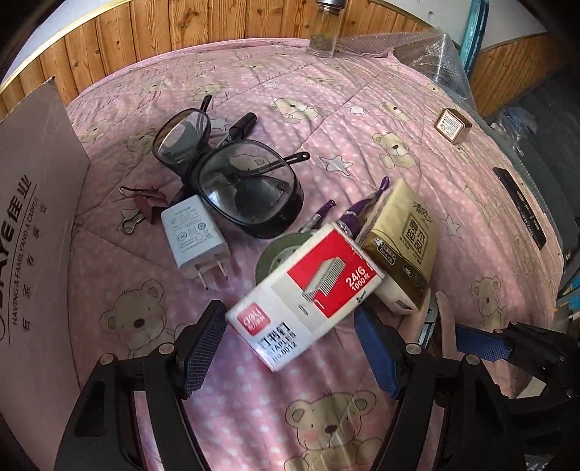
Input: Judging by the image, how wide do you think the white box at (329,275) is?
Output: Around 3.9cm across.
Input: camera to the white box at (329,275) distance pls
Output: 10.1cm from the camera.
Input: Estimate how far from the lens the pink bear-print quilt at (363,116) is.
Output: 23.9cm from the camera.
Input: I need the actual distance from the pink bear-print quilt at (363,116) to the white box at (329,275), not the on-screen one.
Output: Roughly 23.8cm.
